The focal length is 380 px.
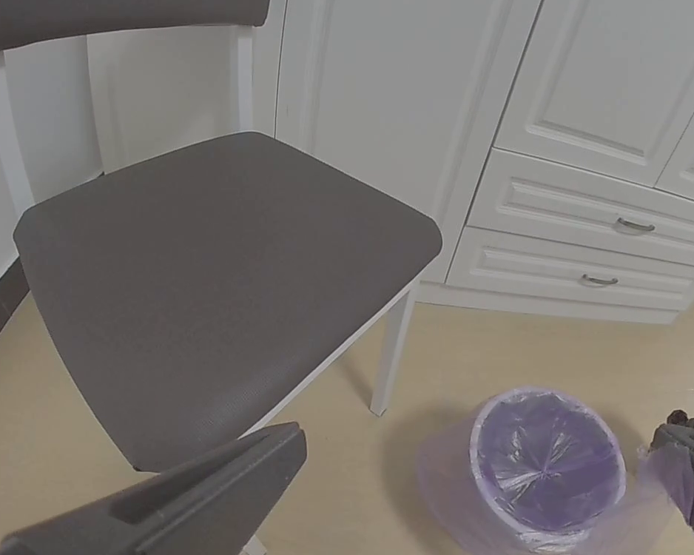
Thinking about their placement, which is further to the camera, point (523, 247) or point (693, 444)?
point (523, 247)

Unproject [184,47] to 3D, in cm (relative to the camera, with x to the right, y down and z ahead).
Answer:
(-30.4, -38.0, 60.7)

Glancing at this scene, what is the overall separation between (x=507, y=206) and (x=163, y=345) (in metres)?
0.667

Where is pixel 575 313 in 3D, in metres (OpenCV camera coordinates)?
(0.619, 0.110, 0.931)

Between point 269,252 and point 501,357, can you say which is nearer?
point 269,252

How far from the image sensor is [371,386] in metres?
0.779

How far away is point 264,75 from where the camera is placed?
0.629 m

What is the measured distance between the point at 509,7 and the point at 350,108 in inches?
12.60

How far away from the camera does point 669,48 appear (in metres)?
0.448

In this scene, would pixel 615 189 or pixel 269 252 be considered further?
pixel 615 189

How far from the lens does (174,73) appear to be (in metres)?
0.640

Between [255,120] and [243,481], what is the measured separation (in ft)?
2.306

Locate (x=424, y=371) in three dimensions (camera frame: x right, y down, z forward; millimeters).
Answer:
(160, 204, 816)

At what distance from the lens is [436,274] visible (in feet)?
2.923

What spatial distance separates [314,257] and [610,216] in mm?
692

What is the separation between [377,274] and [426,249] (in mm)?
78

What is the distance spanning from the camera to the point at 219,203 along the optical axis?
434 millimetres

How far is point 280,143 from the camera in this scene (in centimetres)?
56.6

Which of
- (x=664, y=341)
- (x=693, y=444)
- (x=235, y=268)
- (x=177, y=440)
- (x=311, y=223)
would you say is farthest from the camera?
(x=664, y=341)

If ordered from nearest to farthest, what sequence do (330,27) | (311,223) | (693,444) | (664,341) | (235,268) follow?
(693,444) < (235,268) < (311,223) < (330,27) < (664,341)

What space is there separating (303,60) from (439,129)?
0.267 metres

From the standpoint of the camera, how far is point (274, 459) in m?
0.092

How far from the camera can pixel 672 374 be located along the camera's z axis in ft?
2.619
